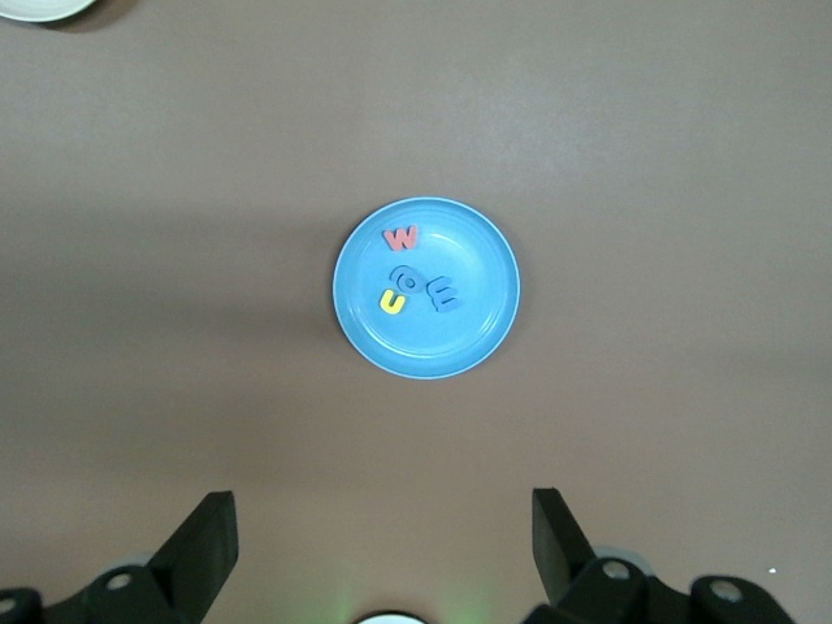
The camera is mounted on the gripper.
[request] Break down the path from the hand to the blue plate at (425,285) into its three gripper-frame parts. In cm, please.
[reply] Right 2.2 cm, then up 4.6 cm, then forward 39.7 cm
